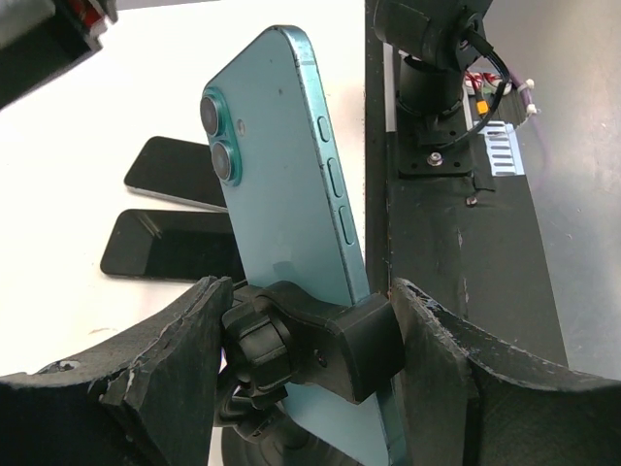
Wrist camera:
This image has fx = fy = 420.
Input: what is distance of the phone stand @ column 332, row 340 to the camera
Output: Approx. 12 cm
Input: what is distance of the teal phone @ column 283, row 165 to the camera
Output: Approx. 14 cm
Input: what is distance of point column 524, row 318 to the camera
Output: Approx. 32 cm
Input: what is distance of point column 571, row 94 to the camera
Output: Approx. 43 cm
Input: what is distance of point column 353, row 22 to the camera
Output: Approx. 54 cm
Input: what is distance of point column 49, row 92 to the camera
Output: Approx. 55 cm
